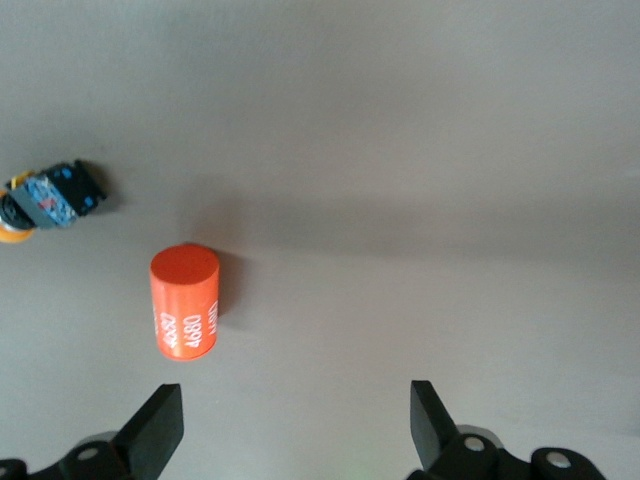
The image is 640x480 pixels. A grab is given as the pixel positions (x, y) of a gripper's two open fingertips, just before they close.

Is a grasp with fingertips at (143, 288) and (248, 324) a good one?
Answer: Yes

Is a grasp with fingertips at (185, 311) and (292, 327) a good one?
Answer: No

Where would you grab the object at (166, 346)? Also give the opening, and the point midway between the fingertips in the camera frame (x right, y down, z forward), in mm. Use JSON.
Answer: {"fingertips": [[145, 254], [239, 325]], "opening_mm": 88, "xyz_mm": [-97, 35, 291]}

